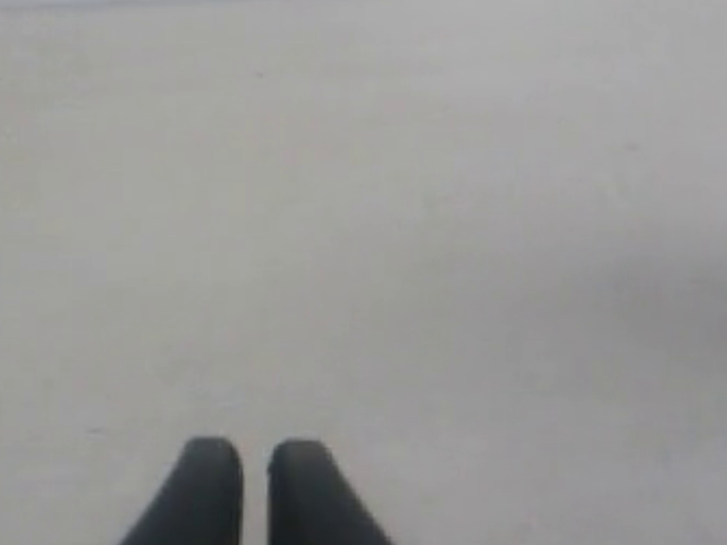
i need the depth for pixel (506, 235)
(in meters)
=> Close to 0.479 m.
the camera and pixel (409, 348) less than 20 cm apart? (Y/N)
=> N
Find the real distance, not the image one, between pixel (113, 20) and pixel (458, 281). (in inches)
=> Straight line: 8.4 in.
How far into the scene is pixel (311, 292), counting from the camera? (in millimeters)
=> 435 mm.
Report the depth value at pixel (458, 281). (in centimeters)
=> Somewhere near 45.5 cm.
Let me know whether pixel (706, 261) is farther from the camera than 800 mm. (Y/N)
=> N
